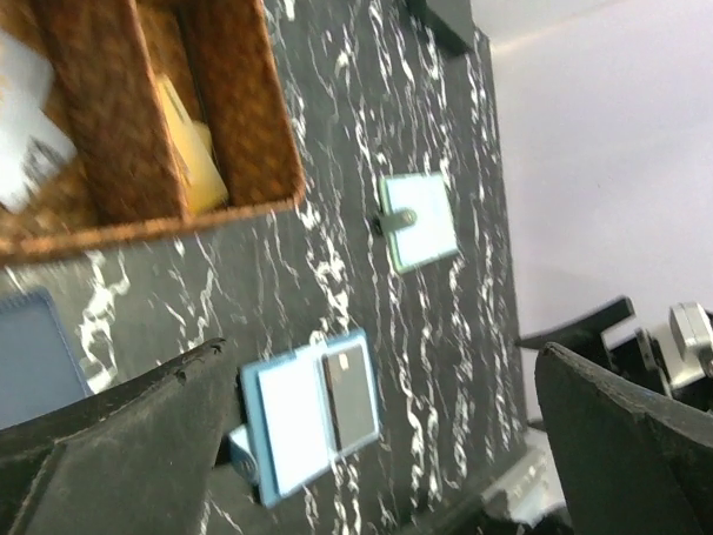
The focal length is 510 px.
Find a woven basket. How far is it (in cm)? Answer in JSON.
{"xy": [114, 41], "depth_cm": 25.0}
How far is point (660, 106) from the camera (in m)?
0.797
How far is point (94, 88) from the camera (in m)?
0.266
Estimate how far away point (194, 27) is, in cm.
34.5
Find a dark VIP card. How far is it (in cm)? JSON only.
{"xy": [353, 412], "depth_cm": 45.5}
